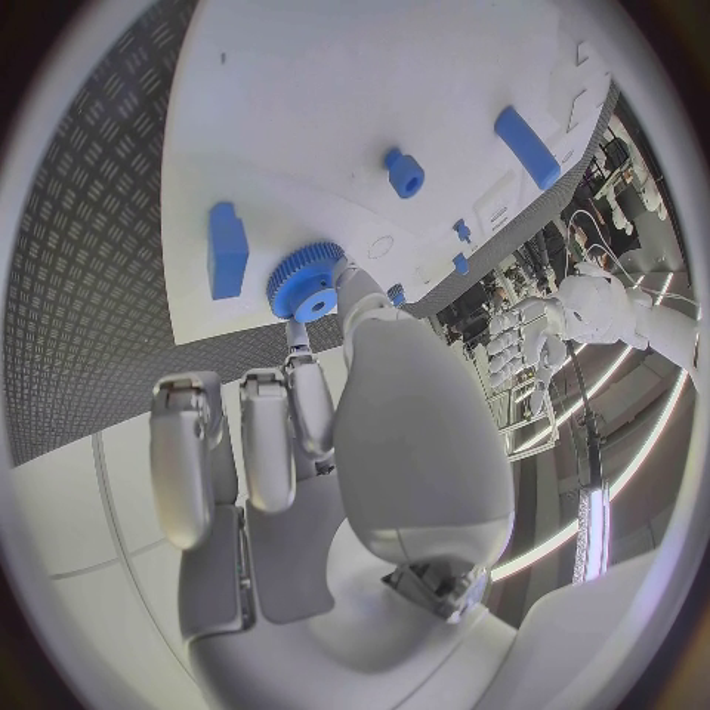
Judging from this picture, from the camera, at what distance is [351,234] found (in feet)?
0.396

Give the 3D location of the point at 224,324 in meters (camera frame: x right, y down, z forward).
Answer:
(-0.091, -0.018, 0.128)

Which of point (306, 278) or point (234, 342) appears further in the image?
point (234, 342)

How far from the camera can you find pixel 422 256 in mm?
207

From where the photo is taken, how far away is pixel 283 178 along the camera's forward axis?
67 mm

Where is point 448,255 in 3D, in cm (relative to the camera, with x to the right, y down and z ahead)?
(13.8, -11.1, 24.2)

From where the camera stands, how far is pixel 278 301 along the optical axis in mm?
117

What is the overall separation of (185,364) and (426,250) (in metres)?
0.256

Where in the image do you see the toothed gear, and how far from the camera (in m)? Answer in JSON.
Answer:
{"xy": [306, 280], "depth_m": 0.116}

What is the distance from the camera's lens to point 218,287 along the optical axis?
63 mm

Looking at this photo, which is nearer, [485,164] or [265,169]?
[265,169]

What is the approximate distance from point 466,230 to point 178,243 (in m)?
0.229

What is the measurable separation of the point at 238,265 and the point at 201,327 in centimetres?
8.3

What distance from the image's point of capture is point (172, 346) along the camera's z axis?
0.114m

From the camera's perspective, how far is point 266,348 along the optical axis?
211 mm

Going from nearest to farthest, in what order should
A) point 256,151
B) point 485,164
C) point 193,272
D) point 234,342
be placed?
point 256,151
point 193,272
point 485,164
point 234,342

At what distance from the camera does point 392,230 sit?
0.138 metres
